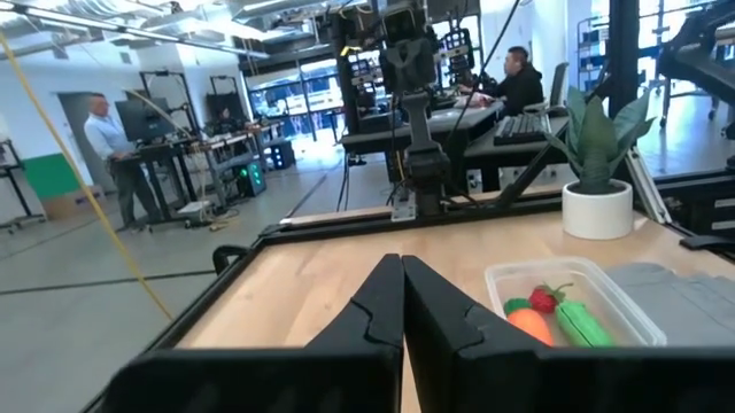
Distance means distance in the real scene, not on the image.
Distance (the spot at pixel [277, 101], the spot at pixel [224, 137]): 3.0 feet.
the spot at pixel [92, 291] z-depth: 9.6 feet.
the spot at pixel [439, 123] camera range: 3.9 feet.
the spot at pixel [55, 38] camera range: 15.2 feet.
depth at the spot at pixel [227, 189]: 15.9 feet.
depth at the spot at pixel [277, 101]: 16.8 feet.
